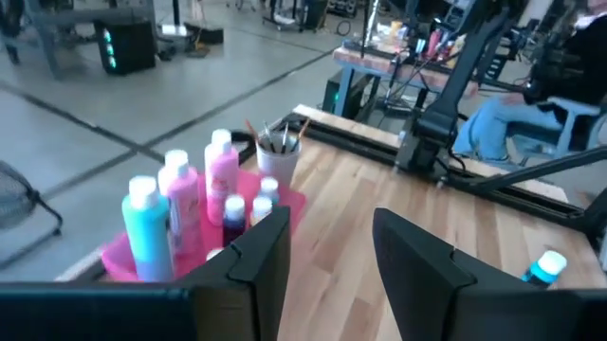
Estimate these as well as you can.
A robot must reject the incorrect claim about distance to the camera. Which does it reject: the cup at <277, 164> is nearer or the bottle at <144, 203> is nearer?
the cup is nearer
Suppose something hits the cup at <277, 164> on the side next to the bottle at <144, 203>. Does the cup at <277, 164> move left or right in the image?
right
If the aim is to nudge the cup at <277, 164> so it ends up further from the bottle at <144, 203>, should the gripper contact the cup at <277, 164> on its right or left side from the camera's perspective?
left
